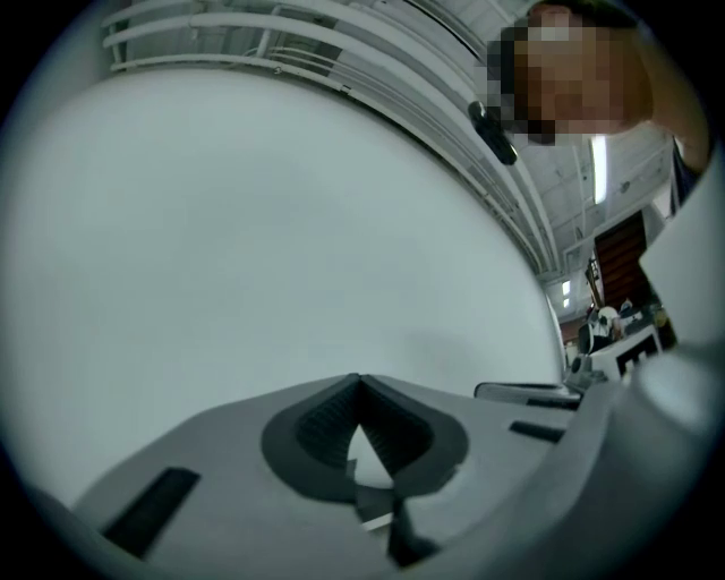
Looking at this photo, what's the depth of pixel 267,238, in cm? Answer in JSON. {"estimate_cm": 22.1}
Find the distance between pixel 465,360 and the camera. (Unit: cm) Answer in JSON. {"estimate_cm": 34.8}
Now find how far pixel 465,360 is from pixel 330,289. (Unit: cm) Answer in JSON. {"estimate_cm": 34.7}
